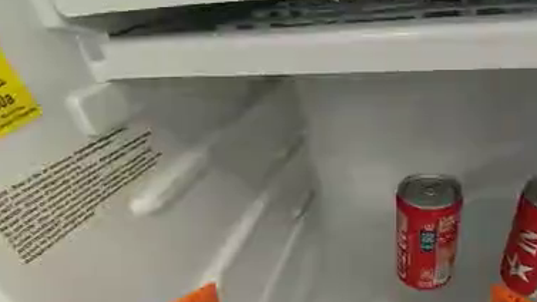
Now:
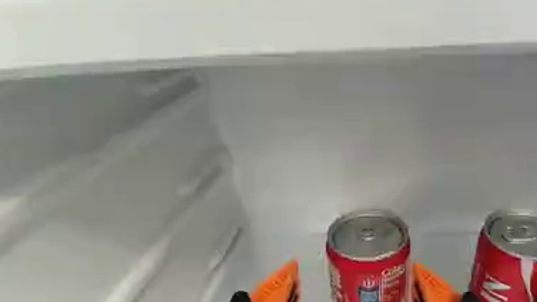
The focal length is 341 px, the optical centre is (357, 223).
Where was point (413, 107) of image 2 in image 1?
[470, 88]
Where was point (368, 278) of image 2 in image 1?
[428, 222]
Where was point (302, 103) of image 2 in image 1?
[374, 83]
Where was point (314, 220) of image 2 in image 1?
[375, 184]
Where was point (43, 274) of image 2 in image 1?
[210, 202]
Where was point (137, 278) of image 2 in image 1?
[254, 215]
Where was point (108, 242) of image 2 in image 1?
[240, 187]
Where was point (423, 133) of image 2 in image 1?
[478, 111]
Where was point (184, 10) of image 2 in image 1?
[371, 50]
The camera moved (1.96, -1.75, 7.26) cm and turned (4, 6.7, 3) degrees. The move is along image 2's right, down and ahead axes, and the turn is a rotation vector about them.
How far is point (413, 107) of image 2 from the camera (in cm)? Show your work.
Match in image 1: (470, 88)
Lens distortion: small
Corrected for the turn = (470, 88) rotated by (-4, -6.7, -3) degrees = (419, 114)
Disparity in y = 114 − 107 = 7 px, too small to triangulate
Estimated depth ≈ 33.9 cm
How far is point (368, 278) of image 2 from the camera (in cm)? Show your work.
Match in image 1: (428, 222)
Lens distortion: small
Corrected for the turn = (428, 222) rotated by (-4, -6.7, -3) degrees = (388, 243)
Disparity in y = 243 − 278 = -35 px
Pixels from centre = 243 − 223 = 20 px
Depth = (focal length × move down − pixels from centre × move ahead) / disparity = (341 × (-1.75) − 20 × 7.26) / (-35) = (-596.75 − 145.2) / (-35) = -741.95 / (-35) = 21.2 cm
